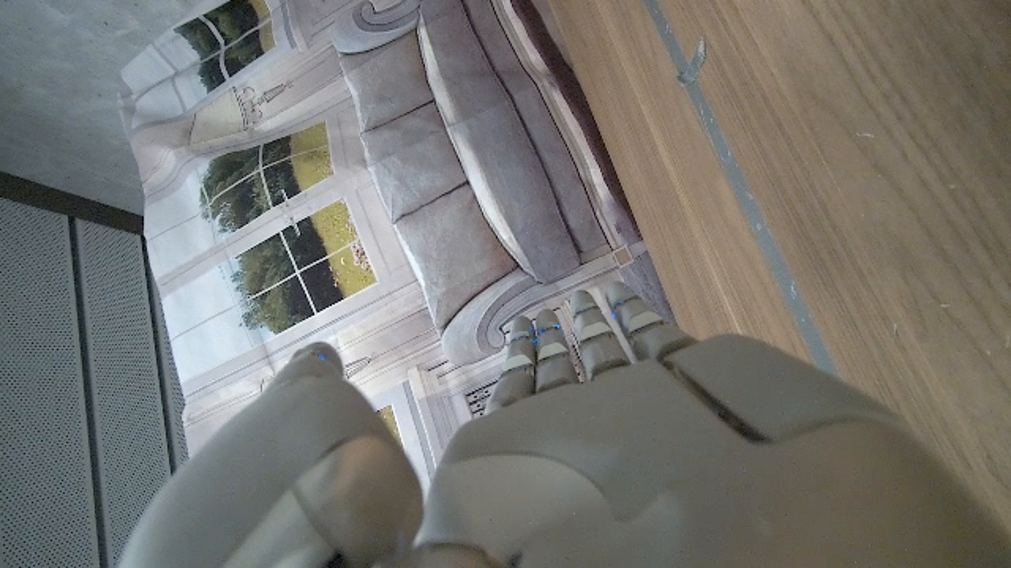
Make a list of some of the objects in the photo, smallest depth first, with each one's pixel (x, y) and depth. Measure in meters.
- grey tape strip: [691, 73], 0.297 m
- printed living room backdrop: [318, 261], 0.632 m
- printed living room backdrop: [229, 37], 0.782 m
- grey perforated panel: [131, 445], 1.138 m
- grey perforated panel: [176, 398], 1.294 m

